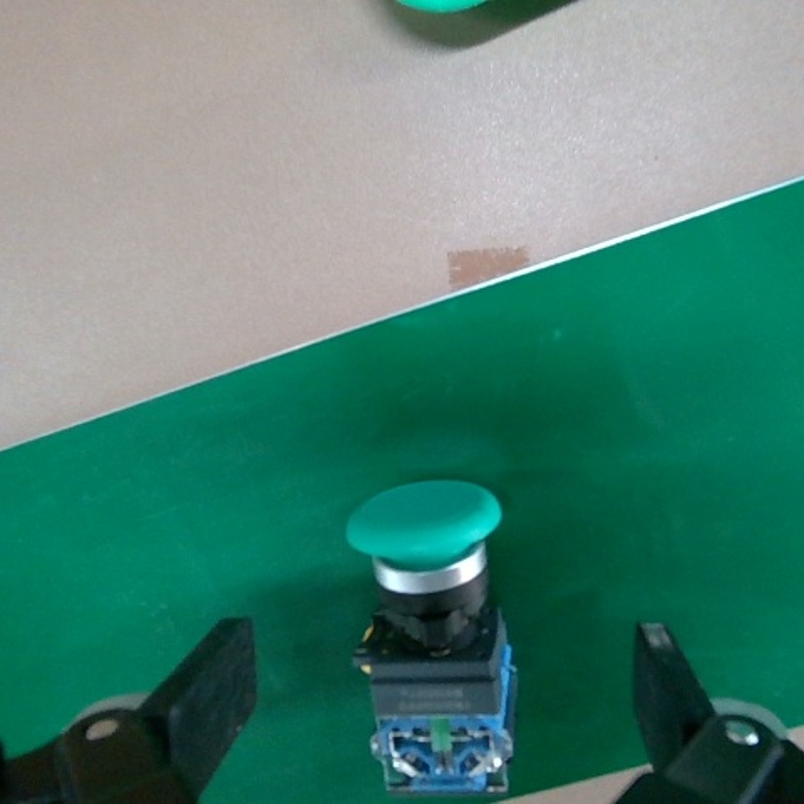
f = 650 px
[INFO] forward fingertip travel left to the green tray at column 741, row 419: 1 cm
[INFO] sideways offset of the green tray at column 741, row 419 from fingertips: Right: 8 cm
